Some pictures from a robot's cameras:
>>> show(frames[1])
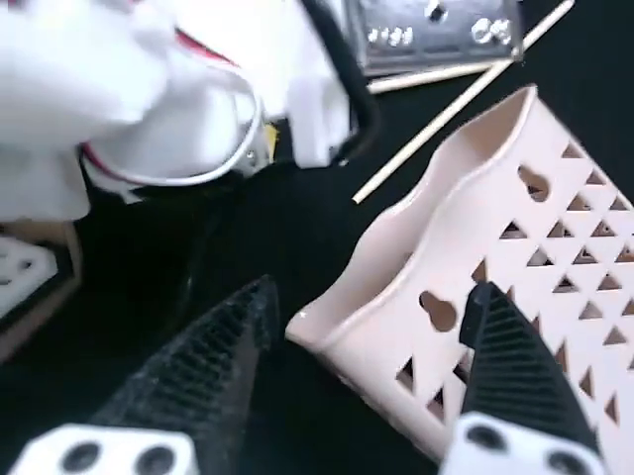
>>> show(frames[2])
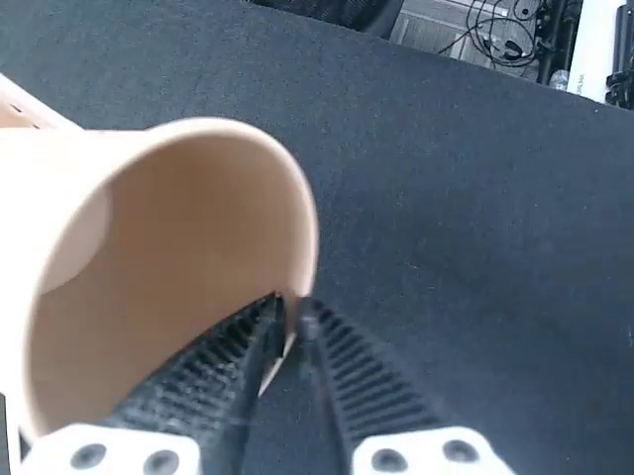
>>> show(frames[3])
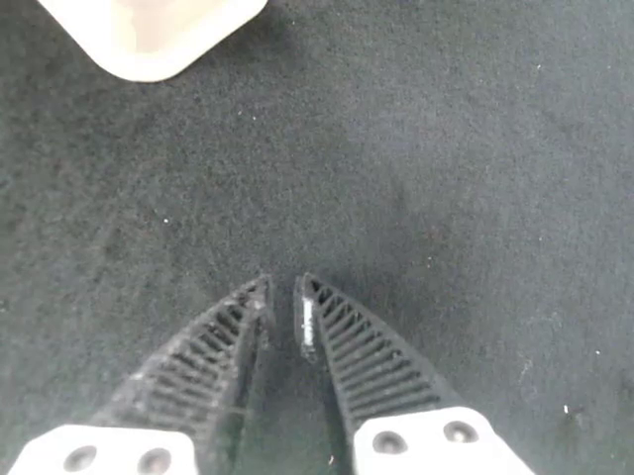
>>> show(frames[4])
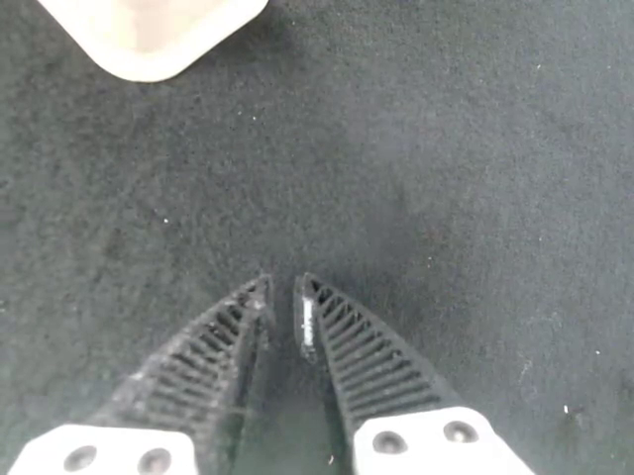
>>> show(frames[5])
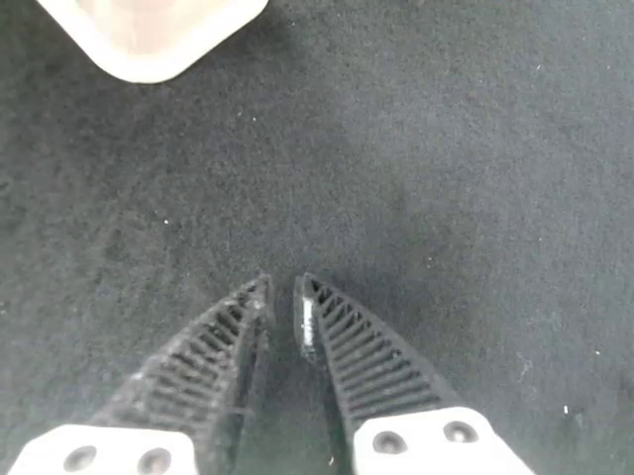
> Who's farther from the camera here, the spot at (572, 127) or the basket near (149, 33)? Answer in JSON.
{"value": "spot at (572, 127)"}
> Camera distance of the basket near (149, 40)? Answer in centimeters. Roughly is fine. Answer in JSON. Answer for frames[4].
{"value_cm": 15}
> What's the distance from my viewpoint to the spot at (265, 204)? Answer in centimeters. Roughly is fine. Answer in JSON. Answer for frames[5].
{"value_cm": 16}
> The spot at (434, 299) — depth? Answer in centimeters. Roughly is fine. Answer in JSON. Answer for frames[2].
{"value_cm": 30}
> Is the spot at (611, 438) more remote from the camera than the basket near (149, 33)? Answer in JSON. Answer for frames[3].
{"value": true}
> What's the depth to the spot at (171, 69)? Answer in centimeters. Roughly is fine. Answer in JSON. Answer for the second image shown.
{"value_cm": 32}
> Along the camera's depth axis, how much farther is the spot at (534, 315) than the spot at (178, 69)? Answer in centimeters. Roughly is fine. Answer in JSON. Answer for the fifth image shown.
{"value_cm": 4}
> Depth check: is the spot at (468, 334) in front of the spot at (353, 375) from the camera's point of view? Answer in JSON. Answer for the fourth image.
{"value": false}
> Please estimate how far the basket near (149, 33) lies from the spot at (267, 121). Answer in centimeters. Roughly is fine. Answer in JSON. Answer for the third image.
{"value_cm": 5}
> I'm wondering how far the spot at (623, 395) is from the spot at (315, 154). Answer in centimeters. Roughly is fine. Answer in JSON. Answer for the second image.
{"value_cm": 26}
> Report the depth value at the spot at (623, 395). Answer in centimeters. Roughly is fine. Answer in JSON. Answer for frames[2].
{"value_cm": 29}
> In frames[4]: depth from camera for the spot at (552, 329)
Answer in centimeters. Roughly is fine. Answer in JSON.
{"value_cm": 19}
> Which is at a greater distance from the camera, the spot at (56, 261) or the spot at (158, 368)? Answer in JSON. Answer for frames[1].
{"value": "spot at (56, 261)"}
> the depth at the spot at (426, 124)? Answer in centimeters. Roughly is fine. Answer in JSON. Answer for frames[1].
{"value_cm": 27}
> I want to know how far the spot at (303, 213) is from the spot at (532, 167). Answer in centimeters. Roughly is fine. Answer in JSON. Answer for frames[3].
{"value_cm": 11}
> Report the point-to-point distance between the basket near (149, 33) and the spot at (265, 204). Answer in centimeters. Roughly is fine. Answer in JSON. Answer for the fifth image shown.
{"value_cm": 7}
